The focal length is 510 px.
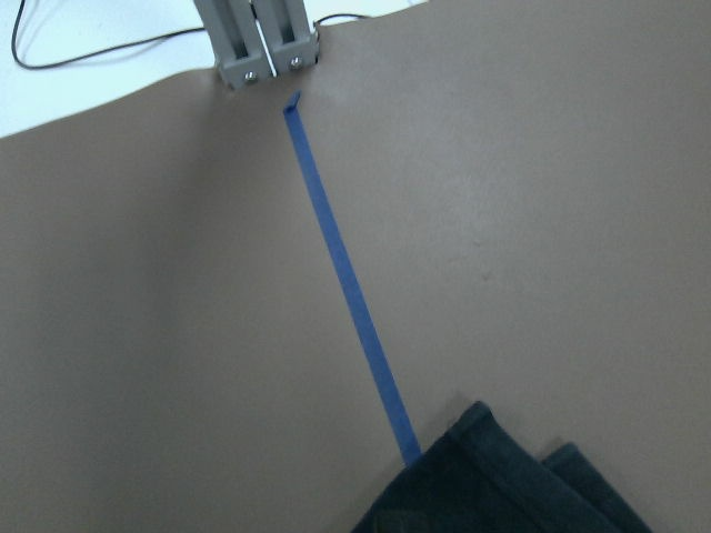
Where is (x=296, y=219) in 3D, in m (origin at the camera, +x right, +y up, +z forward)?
(-0.038, 0.028, 0.317)

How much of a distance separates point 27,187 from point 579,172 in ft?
1.179

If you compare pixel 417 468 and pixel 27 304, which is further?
pixel 27 304

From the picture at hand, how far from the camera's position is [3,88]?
15.23 inches

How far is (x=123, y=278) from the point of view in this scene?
0.312 m

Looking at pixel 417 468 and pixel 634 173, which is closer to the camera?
pixel 417 468

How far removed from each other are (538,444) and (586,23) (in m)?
0.284

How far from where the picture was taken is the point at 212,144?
344 millimetres

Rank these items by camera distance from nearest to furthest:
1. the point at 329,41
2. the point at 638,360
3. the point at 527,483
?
the point at 527,483 → the point at 638,360 → the point at 329,41

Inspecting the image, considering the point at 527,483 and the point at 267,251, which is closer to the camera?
the point at 527,483

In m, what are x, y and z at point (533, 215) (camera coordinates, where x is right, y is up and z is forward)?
(0.105, 0.029, 0.304)

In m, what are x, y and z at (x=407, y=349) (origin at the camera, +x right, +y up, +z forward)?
(0.027, -0.046, 0.281)

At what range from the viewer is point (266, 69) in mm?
349

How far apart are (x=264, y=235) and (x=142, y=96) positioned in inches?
5.85

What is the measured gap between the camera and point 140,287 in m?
0.309

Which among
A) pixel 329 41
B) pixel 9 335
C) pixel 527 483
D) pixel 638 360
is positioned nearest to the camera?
pixel 527 483

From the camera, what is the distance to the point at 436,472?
0.822 feet

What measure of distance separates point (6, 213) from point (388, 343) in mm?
267

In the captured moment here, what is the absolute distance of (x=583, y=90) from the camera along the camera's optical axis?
0.335 meters

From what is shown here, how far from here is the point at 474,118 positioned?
13.13 inches

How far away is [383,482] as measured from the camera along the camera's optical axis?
0.257 meters

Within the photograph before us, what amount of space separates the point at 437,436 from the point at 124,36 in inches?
14.53

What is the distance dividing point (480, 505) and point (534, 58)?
282 mm
